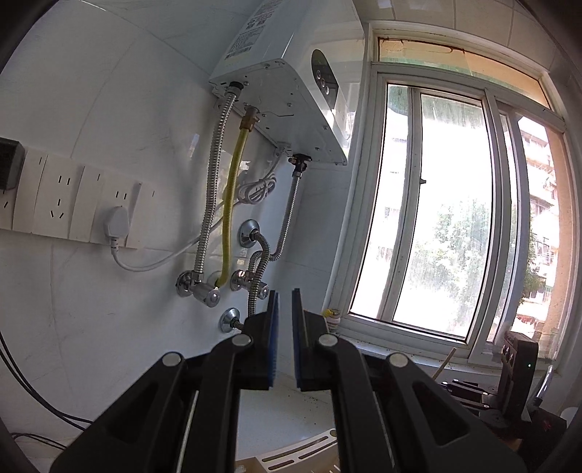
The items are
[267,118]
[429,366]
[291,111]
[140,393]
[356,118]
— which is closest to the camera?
[140,393]

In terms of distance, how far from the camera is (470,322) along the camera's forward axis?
498mm

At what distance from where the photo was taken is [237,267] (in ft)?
1.577

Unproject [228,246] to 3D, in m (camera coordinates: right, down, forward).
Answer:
(-0.100, 0.004, 0.372)

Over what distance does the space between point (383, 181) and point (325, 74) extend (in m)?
0.472

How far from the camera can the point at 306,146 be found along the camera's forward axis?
0.451 metres

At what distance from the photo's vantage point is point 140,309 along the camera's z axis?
0.280 metres

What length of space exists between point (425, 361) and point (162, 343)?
0.654 m

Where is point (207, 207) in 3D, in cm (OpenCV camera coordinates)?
(-12.6, -5.8, 33.4)

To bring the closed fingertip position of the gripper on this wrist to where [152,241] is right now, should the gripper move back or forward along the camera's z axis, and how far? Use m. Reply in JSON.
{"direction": "forward", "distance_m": 0.151}

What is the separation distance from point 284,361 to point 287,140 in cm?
63.2

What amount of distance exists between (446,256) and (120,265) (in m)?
0.798

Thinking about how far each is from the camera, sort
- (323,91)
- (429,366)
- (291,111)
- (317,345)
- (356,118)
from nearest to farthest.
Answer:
(317,345) < (323,91) < (291,111) < (429,366) < (356,118)

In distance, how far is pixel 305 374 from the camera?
2.59 inches

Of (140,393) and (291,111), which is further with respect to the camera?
(291,111)

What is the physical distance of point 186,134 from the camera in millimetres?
287

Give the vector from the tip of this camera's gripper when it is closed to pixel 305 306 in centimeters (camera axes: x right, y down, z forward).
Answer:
(5.4, 15.0, 51.0)

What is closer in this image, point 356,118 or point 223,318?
point 223,318

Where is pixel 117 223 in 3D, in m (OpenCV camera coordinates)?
(-0.203, -0.025, 0.209)

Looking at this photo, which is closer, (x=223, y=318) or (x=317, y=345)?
(x=317, y=345)

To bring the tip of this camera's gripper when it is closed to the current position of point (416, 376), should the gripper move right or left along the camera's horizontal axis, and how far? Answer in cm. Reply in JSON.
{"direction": "right", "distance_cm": 4.1}

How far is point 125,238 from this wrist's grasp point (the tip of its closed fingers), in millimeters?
240

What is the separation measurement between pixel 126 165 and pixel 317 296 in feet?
1.850

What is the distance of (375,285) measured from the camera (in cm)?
66.0

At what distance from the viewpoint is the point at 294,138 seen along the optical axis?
42.7 cm

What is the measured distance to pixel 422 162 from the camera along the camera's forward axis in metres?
0.631

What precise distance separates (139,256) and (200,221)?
12.4 centimetres
